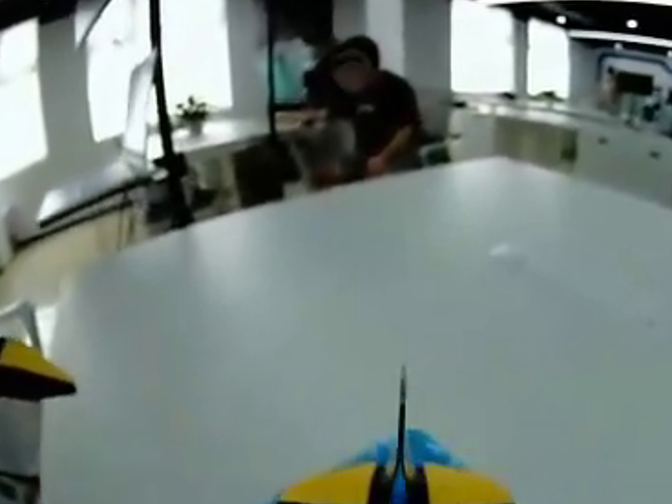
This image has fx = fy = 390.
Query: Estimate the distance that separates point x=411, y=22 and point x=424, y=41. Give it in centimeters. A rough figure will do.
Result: 25 centimeters.
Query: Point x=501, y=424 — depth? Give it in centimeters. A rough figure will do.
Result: 25 centimeters.
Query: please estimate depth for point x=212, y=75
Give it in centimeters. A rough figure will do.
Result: 369 centimeters.
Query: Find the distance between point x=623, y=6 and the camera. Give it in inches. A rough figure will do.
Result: 128 inches.
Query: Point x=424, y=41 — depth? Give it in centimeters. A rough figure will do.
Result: 339 centimeters.
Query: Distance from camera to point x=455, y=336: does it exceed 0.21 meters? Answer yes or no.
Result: Yes.
